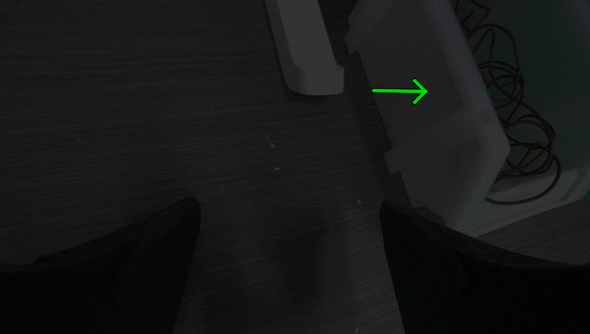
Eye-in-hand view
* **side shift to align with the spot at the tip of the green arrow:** 74 millimeters to the right
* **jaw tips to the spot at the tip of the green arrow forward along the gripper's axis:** 55 millimeters
